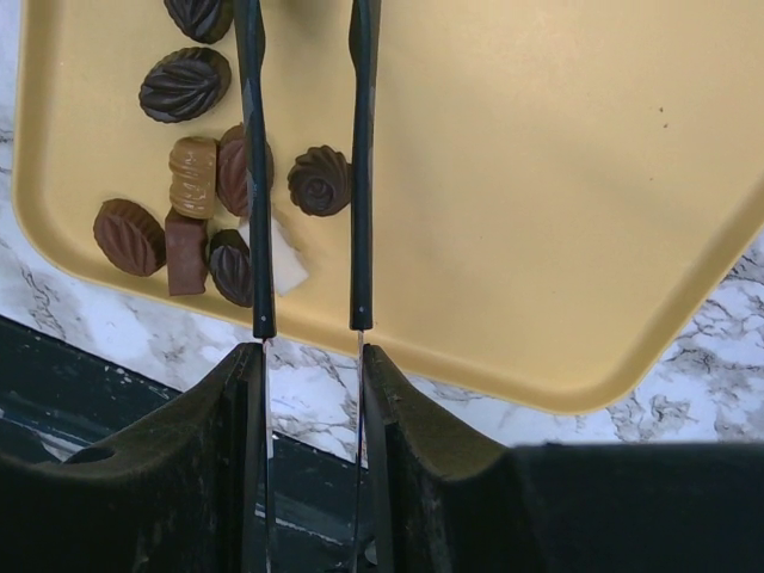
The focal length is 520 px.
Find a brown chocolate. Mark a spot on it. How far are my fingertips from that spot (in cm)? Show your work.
Where the fingertips would meet: at (312, 355), depth ≈ 14.9 cm
Brown chocolate: at (185, 229), depth ≈ 21.2 cm
Forward = object depth − fingertip depth = 21.2 − 14.9 = 6.3 cm
Right of the fingertips ≈ -5.4 cm
Down from the fingertips ≈ -4.3 cm
Straight-line distance = √(forward² + right² + down²) = √(6.3² + (-5.4)² + (-4.3)²) = 9.3 cm
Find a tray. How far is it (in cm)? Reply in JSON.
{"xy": [604, 130], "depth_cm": 21.2}
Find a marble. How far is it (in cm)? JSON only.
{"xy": [738, 384], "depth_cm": 28.3}
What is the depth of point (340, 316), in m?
0.257
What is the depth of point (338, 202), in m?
0.212
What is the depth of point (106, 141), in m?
0.213
